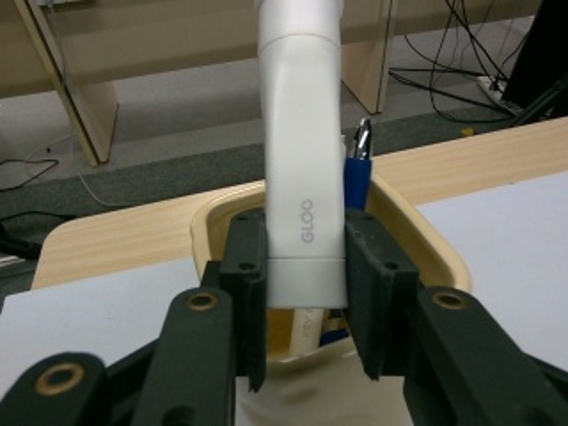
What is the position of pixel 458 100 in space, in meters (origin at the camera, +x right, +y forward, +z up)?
(0.777, 1.738, 0.502)

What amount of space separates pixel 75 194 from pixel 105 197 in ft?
0.44

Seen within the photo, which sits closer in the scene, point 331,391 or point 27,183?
point 331,391

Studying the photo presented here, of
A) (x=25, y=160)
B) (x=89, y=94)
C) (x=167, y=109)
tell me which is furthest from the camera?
(x=167, y=109)

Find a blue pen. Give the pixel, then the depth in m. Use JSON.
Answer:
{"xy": [357, 174], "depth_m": 0.153}

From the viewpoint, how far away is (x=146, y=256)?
314 millimetres

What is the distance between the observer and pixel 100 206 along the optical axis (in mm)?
1371

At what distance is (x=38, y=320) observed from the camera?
24.8 cm

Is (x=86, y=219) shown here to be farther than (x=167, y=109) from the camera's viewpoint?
No

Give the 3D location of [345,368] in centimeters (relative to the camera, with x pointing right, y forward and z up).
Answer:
(1.6, 9.9, -4.0)

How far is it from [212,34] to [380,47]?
0.65 meters

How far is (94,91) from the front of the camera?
1566 millimetres

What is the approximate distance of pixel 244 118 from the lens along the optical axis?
5.818 feet

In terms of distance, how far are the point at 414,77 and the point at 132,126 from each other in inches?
54.49

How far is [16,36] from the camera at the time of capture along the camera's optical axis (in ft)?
3.94

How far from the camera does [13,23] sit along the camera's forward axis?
1179 mm

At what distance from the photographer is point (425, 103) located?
1739 millimetres

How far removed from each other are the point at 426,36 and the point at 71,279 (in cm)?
210.1
